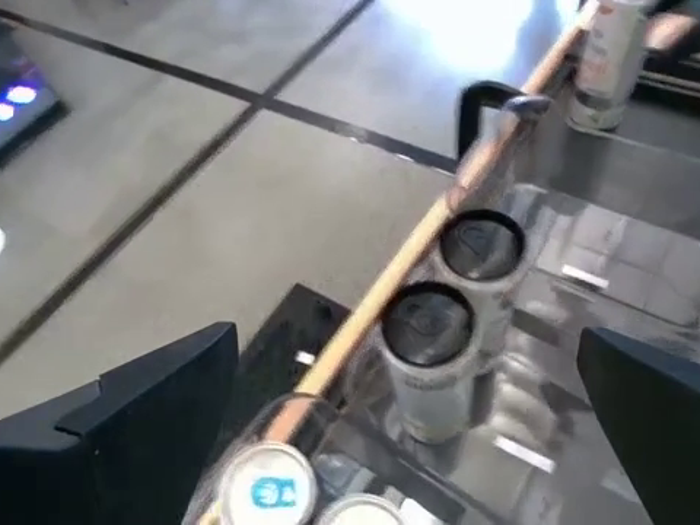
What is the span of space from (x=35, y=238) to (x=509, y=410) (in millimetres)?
1949

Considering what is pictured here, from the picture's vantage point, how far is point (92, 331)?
1.516 metres

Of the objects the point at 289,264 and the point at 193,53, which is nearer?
the point at 289,264

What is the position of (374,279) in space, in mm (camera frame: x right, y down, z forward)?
(74, 52, 1456)

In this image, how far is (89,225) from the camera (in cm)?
179.7

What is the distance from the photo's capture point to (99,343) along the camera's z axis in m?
1.485

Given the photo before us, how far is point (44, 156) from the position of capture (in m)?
2.094

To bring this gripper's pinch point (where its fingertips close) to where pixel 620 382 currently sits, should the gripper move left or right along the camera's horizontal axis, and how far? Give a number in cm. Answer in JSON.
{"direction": "right", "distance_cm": 3.9}

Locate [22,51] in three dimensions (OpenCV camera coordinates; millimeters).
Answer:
(-1403, -904, 2067)

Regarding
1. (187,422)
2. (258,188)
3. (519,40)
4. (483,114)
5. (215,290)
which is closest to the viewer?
(187,422)

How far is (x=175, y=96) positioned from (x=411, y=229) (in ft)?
4.413

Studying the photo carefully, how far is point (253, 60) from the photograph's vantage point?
2.230 meters

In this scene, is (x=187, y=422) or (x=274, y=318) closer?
(x=187, y=422)

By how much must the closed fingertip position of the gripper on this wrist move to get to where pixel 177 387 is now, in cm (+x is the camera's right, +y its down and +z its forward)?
(-4.3, 0.1, -2.9)

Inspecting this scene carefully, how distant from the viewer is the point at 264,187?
1753mm

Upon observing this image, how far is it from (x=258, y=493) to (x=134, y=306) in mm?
1446

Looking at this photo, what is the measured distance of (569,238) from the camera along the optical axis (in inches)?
18.34

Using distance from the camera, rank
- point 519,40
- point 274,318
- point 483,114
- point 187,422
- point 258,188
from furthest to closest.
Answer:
point 519,40 > point 258,188 > point 274,318 > point 483,114 > point 187,422

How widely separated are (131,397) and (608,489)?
380 mm

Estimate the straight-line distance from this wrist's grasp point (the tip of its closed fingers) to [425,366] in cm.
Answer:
15.1

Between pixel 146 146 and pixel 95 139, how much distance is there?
0.934 feet

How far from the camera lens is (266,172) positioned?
1.791m

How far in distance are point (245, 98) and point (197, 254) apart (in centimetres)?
83.1

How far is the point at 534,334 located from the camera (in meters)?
0.416

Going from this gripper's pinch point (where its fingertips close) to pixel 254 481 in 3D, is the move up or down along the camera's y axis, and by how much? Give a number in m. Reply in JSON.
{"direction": "down", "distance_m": 0.096}

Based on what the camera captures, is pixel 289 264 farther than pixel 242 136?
No

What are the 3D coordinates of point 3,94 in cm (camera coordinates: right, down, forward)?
(-147.8, -71.9, 205.8)
